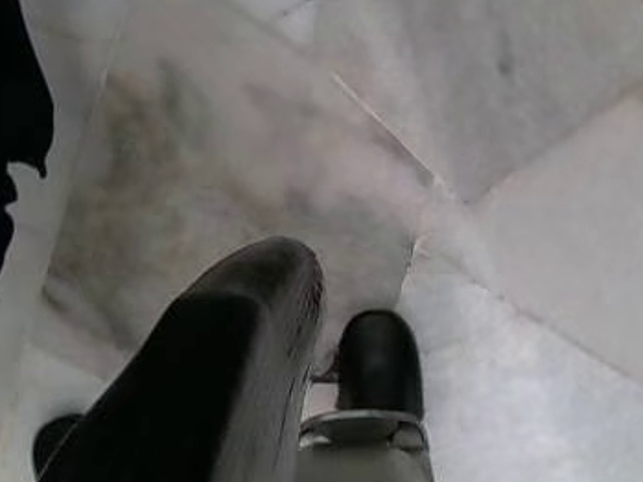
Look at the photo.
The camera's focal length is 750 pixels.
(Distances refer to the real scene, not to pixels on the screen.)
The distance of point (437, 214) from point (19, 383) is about 400mm.
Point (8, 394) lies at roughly 698mm from the camera.
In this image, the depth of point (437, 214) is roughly 648mm.
